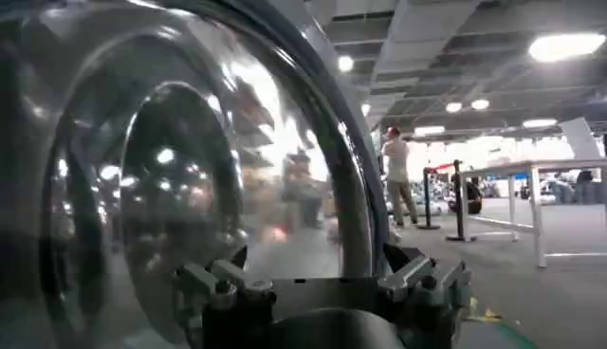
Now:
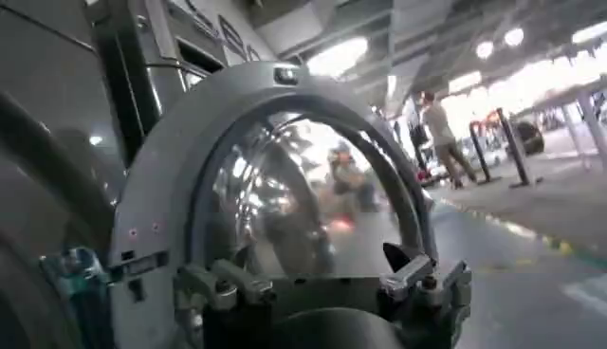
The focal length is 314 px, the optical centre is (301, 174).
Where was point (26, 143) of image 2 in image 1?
out of view
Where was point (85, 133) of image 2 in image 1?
out of view
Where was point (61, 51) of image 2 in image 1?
out of view
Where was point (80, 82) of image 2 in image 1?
out of view
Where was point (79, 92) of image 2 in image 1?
out of view
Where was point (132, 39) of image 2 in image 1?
out of view
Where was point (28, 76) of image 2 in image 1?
out of view
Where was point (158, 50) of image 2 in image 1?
out of view
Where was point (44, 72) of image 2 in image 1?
out of view
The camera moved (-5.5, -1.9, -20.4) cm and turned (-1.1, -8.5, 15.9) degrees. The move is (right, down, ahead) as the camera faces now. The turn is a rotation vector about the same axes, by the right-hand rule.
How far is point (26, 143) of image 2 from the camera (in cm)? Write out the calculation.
In image 1: out of view, so can't triangulate
Depth by eye ~ 26.2 cm
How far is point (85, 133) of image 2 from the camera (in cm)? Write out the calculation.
In image 1: out of view, so can't triangulate
Depth by eye ~ 32.1 cm
